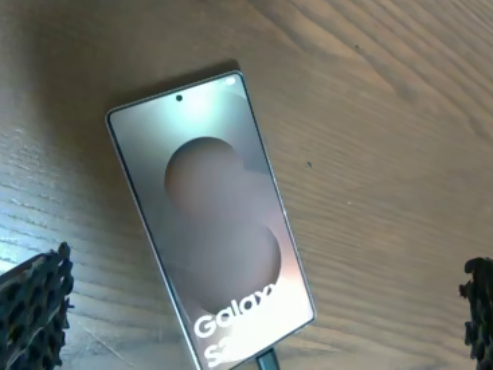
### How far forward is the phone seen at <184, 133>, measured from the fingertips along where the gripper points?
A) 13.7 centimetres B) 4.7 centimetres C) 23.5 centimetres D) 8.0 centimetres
A) 13.7 centimetres

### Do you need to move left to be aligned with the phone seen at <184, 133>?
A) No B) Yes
B) Yes

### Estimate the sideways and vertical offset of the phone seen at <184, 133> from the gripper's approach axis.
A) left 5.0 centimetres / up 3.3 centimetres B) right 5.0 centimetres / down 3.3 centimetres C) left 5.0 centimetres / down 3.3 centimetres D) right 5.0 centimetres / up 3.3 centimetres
C) left 5.0 centimetres / down 3.3 centimetres

